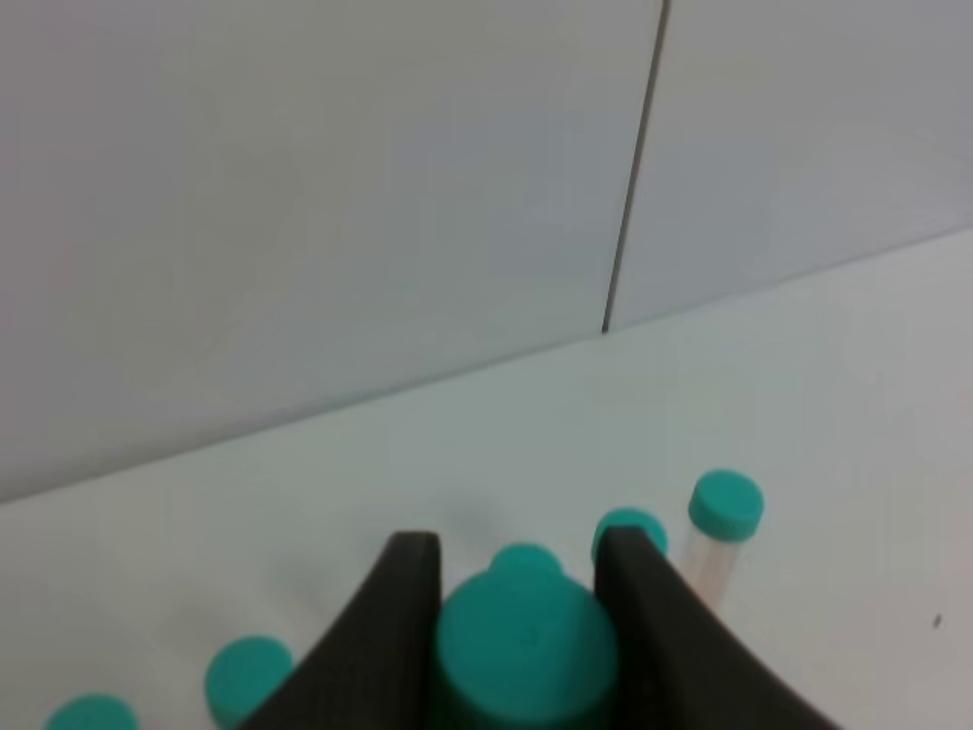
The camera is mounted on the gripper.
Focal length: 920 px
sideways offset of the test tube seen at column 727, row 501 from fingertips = Right: 2.3 inches
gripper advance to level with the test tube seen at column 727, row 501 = 4.3 inches
